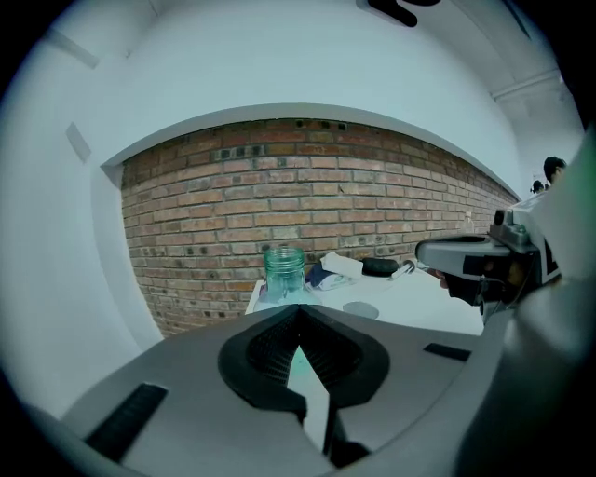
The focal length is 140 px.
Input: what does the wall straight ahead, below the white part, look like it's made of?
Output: it looks like it's made of bricks with mortar between them.
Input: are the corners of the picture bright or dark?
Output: the corners are dark, with the round edge of a wide fisheye view showing.
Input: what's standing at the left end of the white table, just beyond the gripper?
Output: a greenish glass jar
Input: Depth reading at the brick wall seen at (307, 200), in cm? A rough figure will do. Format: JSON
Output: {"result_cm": 57}
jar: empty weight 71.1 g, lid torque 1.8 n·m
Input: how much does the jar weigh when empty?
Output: the jar weighs 71.1 g when empty.
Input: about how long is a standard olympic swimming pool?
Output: an olympic swimming pool is 50 metres long.
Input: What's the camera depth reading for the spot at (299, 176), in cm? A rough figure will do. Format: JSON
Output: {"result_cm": 55}
